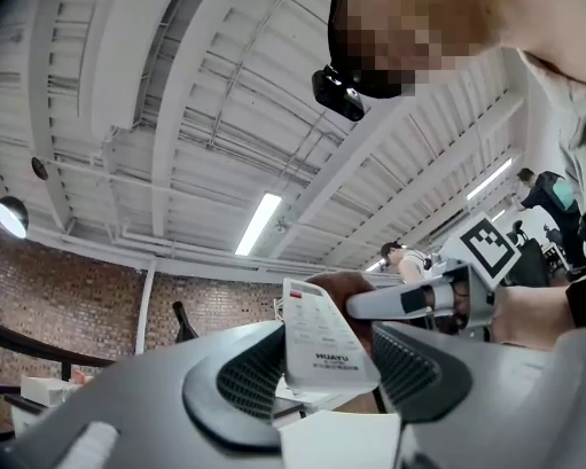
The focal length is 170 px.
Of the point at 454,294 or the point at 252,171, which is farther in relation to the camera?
the point at 252,171

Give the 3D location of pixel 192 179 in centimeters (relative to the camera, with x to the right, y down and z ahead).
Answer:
(-132.8, -71.2, 213.9)

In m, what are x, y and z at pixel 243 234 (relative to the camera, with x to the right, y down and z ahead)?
(-0.630, -0.001, 2.232)

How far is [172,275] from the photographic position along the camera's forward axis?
103.99 inches

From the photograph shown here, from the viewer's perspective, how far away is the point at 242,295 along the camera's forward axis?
3081 millimetres

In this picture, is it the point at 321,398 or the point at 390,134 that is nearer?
the point at 321,398

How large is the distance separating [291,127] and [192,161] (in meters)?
1.24

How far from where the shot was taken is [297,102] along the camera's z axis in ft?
5.24

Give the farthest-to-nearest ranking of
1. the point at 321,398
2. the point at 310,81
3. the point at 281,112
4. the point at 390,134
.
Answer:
the point at 390,134 > the point at 281,112 > the point at 310,81 > the point at 321,398

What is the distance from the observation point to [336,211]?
3.04 metres

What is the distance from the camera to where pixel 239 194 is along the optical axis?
245.6 cm

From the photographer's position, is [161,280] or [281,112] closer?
[281,112]

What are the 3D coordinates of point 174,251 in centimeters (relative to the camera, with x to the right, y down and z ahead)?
(-184.0, 25.4, 252.5)

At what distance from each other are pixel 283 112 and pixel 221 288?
282.0 cm

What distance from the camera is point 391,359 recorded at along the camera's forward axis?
64mm

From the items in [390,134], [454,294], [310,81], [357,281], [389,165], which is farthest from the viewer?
[389,165]

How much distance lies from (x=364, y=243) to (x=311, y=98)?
305.0cm

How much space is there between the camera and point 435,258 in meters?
0.17

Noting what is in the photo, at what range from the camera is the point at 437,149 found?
210.1cm

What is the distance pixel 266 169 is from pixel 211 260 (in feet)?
5.87

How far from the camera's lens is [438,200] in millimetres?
3110

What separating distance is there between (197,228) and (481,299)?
3.28m

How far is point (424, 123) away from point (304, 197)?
205.0 cm
